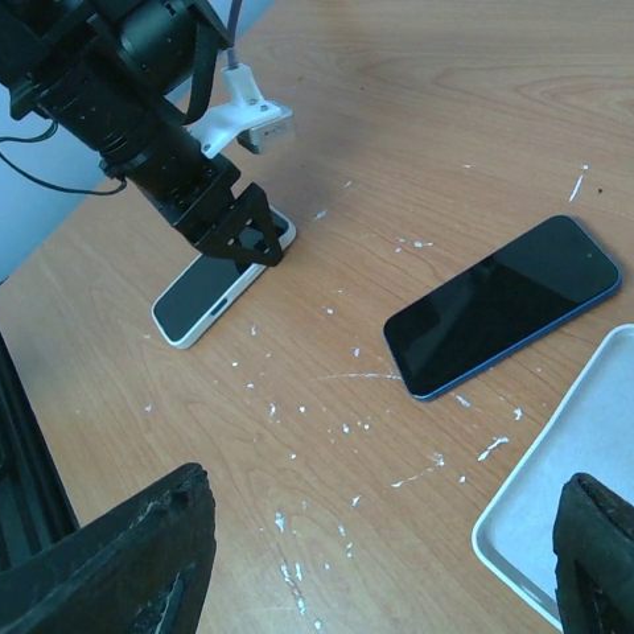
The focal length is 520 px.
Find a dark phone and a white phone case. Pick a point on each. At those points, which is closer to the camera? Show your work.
Dark phone: at (552, 274), depth ≈ 32.4 cm
White phone case: at (255, 270), depth ≈ 45.3 cm
Compare the depths: 32.4 < 45.3
Answer: dark phone
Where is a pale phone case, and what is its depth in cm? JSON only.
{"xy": [620, 428], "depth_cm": 26.7}
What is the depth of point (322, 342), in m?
0.389
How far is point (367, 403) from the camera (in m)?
0.344
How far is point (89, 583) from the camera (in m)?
0.059
